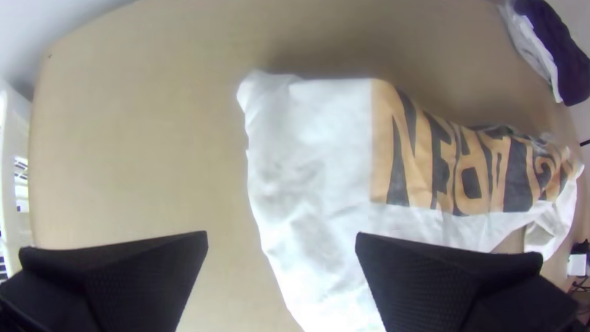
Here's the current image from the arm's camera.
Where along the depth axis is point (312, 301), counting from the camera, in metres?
The depth is 0.160 metres.
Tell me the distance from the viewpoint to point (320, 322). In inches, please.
The depth is 6.4 inches.
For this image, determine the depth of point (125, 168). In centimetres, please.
20.8 centimetres from the camera.
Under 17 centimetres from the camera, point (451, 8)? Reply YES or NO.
NO.
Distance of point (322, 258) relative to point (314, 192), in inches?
The distance is about 1.9 inches.
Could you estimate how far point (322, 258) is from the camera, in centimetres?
17.0 centimetres.
